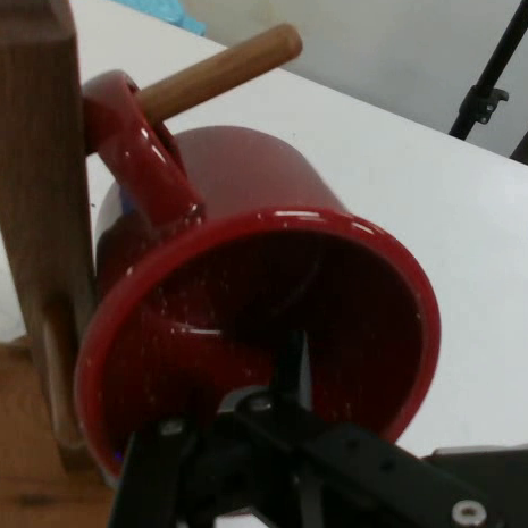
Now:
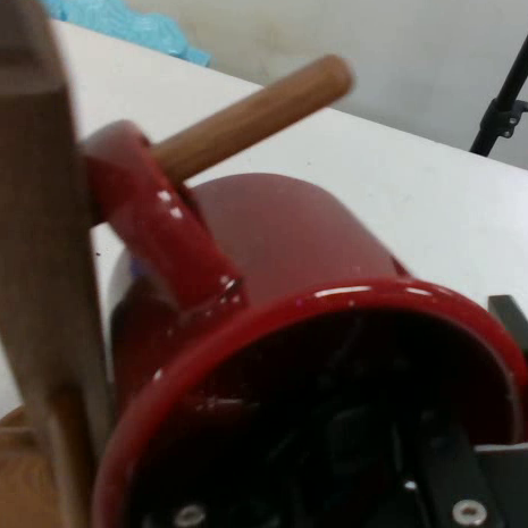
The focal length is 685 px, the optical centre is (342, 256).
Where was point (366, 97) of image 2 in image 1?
[352, 76]
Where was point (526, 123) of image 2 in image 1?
[503, 111]
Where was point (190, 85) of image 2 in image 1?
[185, 53]
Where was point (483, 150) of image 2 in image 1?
[461, 134]
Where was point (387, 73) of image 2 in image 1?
[375, 54]
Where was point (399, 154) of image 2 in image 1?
[379, 132]
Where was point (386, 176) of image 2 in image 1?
[366, 152]
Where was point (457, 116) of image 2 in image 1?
[439, 101]
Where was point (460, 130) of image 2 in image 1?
[442, 114]
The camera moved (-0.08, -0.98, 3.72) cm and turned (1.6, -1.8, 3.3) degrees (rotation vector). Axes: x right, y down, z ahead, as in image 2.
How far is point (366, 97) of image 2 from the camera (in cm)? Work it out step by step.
Same point in image 1: (352, 76)
Lens distortion: small
With the camera's turn undone = (352, 76) rotated by (-1.6, 1.8, -3.3) degrees = (364, 95)
Disparity in x = 364 - 366 = -2 px, too small to triangulate
Estimated depth ≈ 109.5 cm
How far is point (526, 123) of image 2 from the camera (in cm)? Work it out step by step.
Same point in image 1: (503, 111)
Lens distortion: small
With the camera's turn undone = (503, 111) rotated by (-1.6, 1.8, -3.3) degrees = (517, 120)
Disparity in x = 517 - 526 = -9 px, too small to triangulate
Estimated depth ≈ 104.0 cm
